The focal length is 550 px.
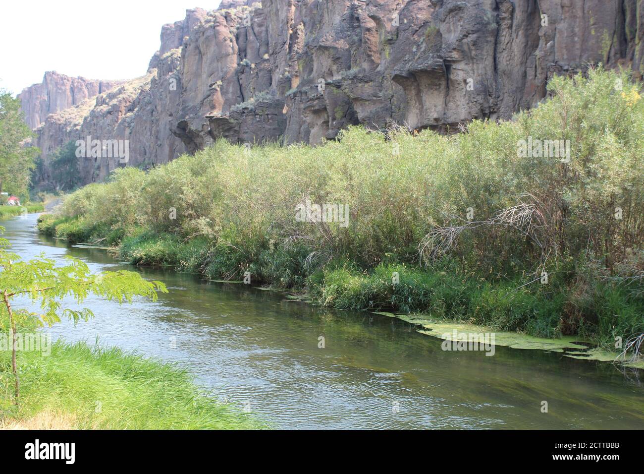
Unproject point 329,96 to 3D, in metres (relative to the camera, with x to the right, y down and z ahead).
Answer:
(0.60, -11.02, 43.47)

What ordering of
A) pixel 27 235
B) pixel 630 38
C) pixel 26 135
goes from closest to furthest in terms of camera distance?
1. pixel 630 38
2. pixel 27 235
3. pixel 26 135

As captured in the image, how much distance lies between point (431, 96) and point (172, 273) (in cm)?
1905

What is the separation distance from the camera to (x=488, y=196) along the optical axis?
15.6 m

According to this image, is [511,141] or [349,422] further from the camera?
[511,141]

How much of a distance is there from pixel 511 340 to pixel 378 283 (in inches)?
199

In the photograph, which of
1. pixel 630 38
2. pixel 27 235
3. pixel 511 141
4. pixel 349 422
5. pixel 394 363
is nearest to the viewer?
pixel 349 422

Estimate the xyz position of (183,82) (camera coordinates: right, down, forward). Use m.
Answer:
(-18.71, -20.85, 74.88)

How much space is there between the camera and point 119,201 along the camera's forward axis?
4084cm

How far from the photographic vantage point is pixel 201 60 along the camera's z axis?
72.9 m

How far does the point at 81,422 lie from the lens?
6.76 meters

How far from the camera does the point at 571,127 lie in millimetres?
13961

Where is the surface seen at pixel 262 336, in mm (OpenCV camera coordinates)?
(-1581, 2630, 14672)

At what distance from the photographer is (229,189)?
25875 millimetres

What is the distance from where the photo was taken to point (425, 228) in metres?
17.4

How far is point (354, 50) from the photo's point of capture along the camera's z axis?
150ft

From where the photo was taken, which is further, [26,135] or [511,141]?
[26,135]

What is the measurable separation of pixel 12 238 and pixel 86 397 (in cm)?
3853

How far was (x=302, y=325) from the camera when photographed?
52.3 feet

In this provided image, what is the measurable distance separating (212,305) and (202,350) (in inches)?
232

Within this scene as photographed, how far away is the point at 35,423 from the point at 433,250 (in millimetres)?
12858

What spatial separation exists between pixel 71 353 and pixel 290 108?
42577mm
